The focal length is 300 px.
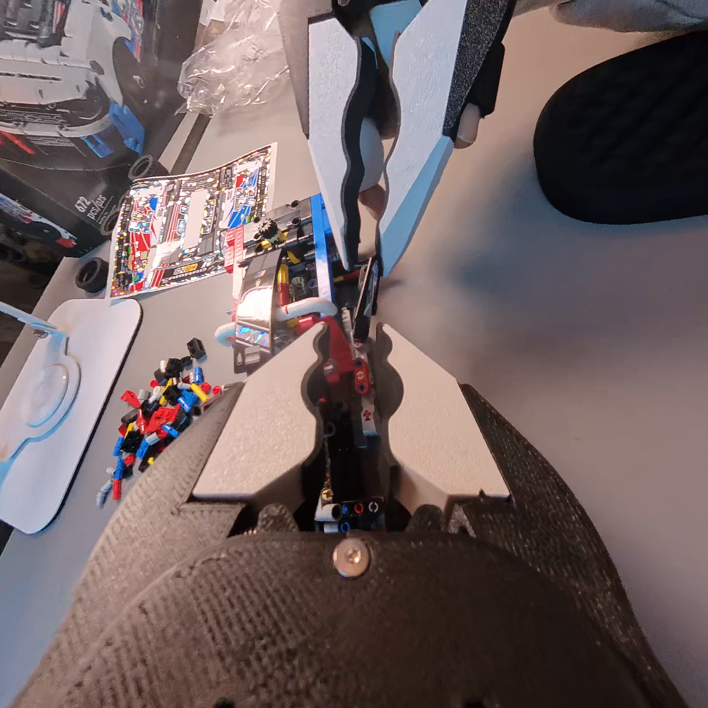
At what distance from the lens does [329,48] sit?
0.413ft

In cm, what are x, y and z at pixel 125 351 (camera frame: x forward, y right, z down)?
(29.6, -22.8, -0.2)

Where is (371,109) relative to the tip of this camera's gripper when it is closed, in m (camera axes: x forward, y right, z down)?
(0.004, 0.009, -0.114)

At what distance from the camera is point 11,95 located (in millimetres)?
292

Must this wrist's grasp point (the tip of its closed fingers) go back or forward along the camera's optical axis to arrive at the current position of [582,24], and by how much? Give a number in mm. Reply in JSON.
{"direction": "forward", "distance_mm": 24}

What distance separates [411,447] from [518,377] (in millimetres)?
128

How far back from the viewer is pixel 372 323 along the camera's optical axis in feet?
0.714

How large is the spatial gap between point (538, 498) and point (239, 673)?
61mm

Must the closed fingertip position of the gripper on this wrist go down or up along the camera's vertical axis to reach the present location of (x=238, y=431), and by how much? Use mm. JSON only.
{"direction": "down", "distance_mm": 35}

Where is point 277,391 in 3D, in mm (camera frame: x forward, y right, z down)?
(92, -24, 12)

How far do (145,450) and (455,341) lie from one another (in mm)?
258

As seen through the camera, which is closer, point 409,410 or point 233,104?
point 409,410

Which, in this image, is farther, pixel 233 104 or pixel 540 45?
pixel 233 104

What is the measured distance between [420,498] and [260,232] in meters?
0.192

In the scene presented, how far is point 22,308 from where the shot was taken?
184.6cm

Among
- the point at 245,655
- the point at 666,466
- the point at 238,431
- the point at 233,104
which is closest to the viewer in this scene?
the point at 245,655

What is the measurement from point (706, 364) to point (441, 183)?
197mm

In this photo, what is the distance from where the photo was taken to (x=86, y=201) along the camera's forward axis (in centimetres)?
36.0

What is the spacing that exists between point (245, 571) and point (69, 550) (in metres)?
0.312

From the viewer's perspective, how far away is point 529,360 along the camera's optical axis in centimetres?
17.4

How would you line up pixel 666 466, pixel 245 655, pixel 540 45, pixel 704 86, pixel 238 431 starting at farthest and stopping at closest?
1. pixel 540 45
2. pixel 704 86
3. pixel 666 466
4. pixel 238 431
5. pixel 245 655

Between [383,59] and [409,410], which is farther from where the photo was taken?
[383,59]

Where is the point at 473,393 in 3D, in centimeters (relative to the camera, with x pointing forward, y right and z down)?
(9.1, 3.7, 1.2)

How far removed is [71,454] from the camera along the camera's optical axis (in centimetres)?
27.1

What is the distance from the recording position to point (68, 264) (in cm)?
40.6

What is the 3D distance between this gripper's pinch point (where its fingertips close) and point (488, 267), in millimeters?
112

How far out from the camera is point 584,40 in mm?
235
